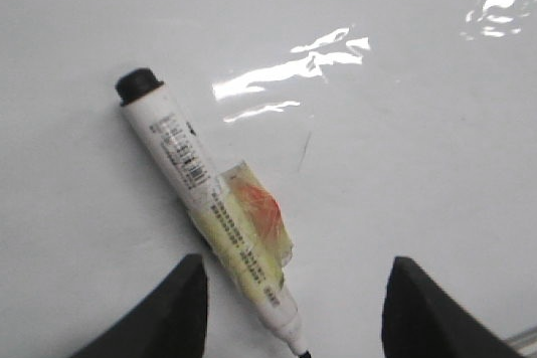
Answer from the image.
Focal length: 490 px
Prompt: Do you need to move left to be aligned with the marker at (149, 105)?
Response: yep

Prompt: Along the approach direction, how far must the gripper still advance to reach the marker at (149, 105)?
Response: about 5.8 centimetres

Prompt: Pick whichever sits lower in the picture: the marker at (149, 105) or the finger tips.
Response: the finger tips

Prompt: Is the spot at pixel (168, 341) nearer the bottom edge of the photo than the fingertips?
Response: yep

